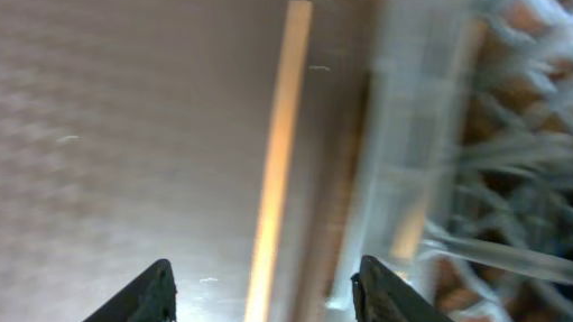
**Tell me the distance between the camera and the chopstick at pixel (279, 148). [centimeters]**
Roughly 23.6 cm.

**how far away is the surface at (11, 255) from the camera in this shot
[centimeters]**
Roughly 22.1 cm.

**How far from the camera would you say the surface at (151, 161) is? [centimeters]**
Roughly 23.3 cm.

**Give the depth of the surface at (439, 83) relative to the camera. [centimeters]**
Roughly 24.4 cm.

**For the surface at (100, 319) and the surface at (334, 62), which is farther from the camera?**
The surface at (334, 62).

